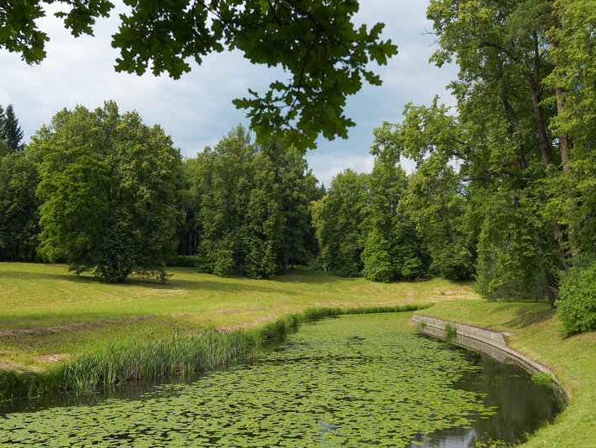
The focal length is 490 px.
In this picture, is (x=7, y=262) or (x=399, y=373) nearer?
(x=399, y=373)

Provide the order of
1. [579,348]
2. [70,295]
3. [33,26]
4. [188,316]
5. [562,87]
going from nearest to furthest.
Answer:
[33,26], [579,348], [562,87], [188,316], [70,295]

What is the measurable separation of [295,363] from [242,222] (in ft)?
139

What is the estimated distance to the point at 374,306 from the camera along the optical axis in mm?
46429

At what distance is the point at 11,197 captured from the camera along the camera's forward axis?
5034 centimetres

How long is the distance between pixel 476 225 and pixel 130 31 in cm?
2152

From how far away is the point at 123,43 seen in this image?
419cm

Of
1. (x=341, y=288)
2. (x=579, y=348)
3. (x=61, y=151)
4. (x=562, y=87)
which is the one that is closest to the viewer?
(x=579, y=348)

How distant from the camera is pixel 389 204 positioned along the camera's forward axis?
6922cm

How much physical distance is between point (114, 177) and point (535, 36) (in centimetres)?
3457

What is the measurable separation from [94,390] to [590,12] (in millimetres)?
20618

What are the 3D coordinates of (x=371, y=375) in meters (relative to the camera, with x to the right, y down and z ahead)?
(2.55, 5.20, 16.35)

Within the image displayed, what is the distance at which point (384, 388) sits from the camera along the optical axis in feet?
47.0

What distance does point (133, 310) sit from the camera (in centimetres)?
2658

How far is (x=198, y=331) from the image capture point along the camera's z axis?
23.2 metres

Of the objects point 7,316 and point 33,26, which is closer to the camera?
point 33,26

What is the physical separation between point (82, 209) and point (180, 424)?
33414 mm

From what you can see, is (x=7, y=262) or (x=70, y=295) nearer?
(x=70, y=295)

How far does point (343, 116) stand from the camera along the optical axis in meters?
4.02

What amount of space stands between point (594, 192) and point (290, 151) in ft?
191

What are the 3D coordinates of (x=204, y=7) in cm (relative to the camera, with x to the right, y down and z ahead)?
(-79, -186, 434)

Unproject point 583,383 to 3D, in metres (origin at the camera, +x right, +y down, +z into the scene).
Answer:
(7.41, 4.15, 12.00)

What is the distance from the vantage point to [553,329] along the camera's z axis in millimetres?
19530
